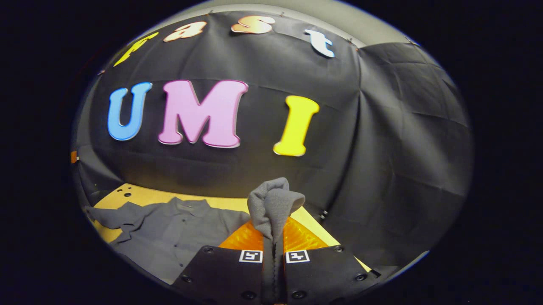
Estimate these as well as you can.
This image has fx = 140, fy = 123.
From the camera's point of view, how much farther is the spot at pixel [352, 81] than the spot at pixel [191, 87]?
6.5 in
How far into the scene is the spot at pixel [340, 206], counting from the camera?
27.4 in
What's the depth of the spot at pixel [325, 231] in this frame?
16.5 in
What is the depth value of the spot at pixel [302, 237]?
3.7 in
